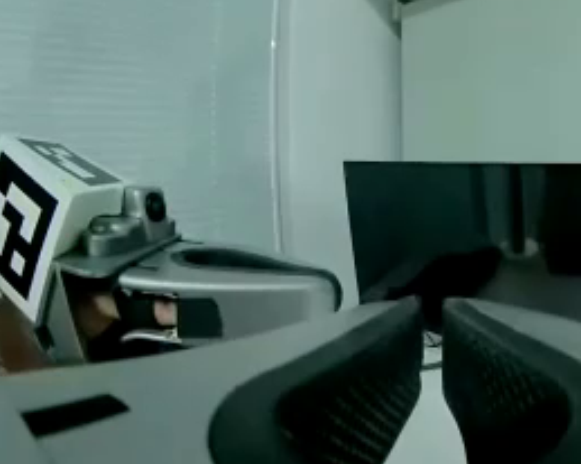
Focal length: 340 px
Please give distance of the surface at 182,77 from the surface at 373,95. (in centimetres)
Looks like 61.5 centimetres.
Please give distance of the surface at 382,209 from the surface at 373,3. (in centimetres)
Looks like 82.7 centimetres.
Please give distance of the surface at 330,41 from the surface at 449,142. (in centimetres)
Looks like 50.8 centimetres.
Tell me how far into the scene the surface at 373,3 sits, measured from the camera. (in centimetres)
Estimated at 101.2 centimetres.
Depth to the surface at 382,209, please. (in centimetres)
That's 69.9 centimetres.
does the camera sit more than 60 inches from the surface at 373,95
No
